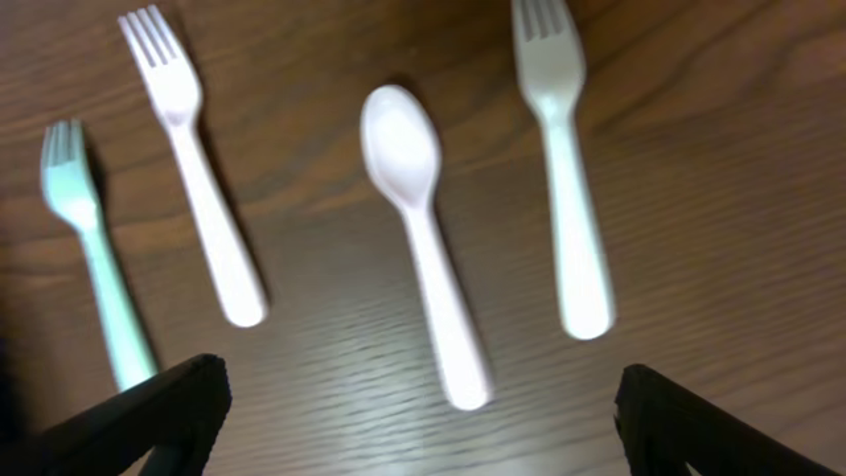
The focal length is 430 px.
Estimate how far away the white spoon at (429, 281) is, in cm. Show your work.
Actual span: about 16.0 cm
Endpoints: (386, 85), (457, 407)
Span in the image = sqrt((457 - 386)^2 + (407 - 85)^2) = 330 px
Distance = focal length * actual span / span in the image = 430 * 16.0 / 330 = 20.8 cm
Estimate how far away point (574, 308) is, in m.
0.204
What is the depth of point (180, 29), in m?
0.210
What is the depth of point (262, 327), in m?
0.226
